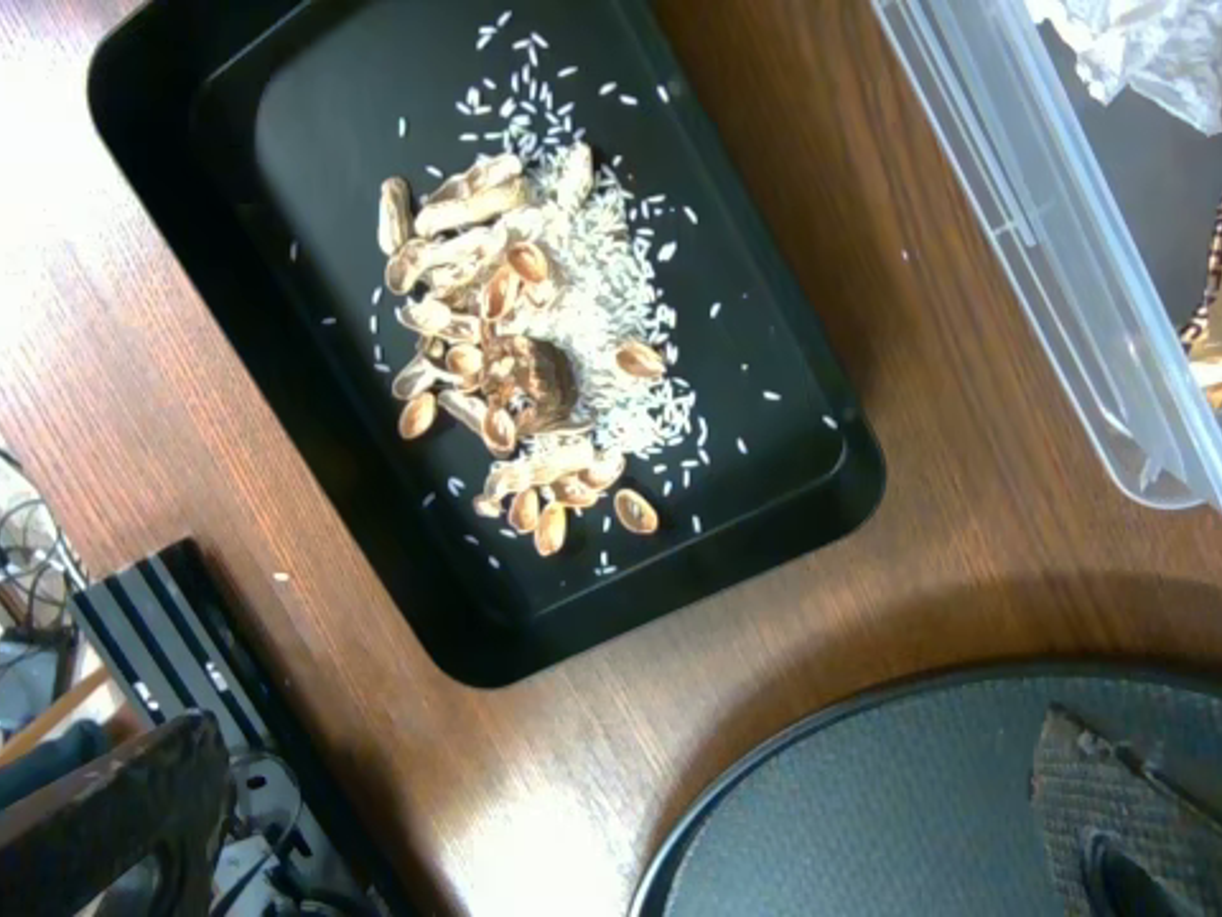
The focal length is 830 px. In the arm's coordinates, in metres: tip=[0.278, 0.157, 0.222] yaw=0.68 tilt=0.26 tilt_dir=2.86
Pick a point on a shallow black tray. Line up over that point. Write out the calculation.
Shallow black tray: pixel (255, 98)
Going straight down, the gripper lands at: (728, 405)
Error right in the picture: about -0.183 m
Error up in the picture: about 0.113 m
Picture right, in the arm's axes = (cos(yaw), sin(yaw)) = (cos(0.68), sin(0.68)) = (0.778, 0.629)
Picture up, in the arm's axes = (-sin(yaw), cos(yaw)) = (-0.629, 0.778)
Move = error right * picture right + error up * picture up = -0.183 * (0.778, 0.629) + 0.113 * (-0.629, 0.778) = (-0.213, -0.027) m
Goal = tip + move = (0.278, 0.157) + (-0.213, -0.027) = (0.065, 0.130) m
Length of the move = sqrt((-0.213)^2 + (-0.027)^2) = 0.215 m
Lined up before moving (within 0.02 m)? 0.215 >= 0.02, so no
